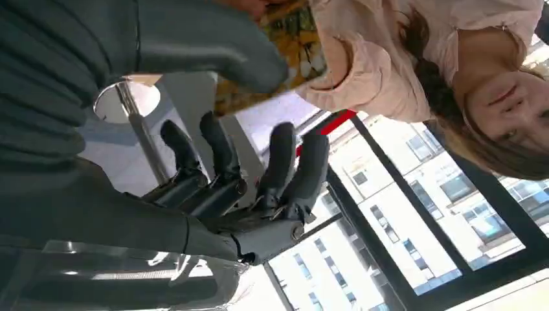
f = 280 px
In the actual world, the point at (510, 246) is how far from the point at (428, 152)? (in metres)
1.10 m
Measure the point at (387, 181) to the point at (96, 122), straight line. (in metres)
2.80 m
What is the distance between the camera and the point at (428, 152)? (in metres)
2.99 m
So how far away from us is the point at (510, 246) in this picture? (in metres)
2.53 m
How far is the point at (518, 246) from me, looking through this camera? (in metres)
2.52 m
What's the range from the camera to the point at (371, 216)? (in metres)
3.15 m
Depth estimate for the point at (434, 184), please. (in metres)
2.91 m
